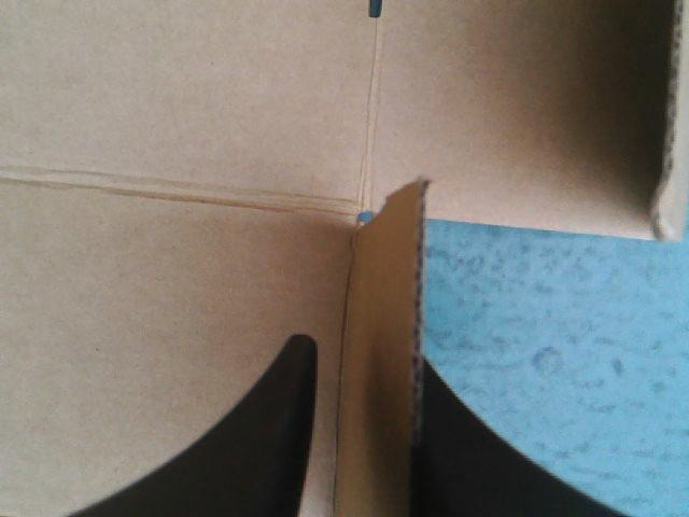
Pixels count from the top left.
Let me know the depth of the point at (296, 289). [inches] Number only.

6.7

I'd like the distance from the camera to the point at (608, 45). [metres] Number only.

0.172

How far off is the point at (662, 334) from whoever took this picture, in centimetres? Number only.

18.0

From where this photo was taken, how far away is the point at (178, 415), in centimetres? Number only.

16.9

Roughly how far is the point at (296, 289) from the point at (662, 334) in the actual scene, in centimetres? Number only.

12.3

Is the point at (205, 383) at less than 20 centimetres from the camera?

yes

